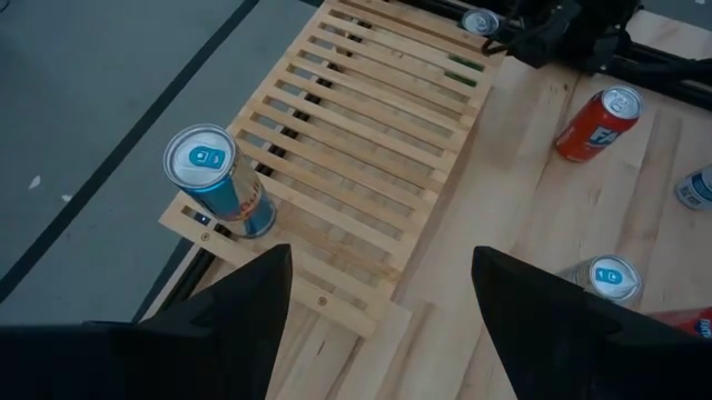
[request] With the gripper opened to 9 cm, will the slim can at pixel 206,166 fit between the fingers?
[reply] Yes.
[request] Report the depth value at the slim can at pixel 206,166. I need it in centimetres.
[reply] 25.1 cm.
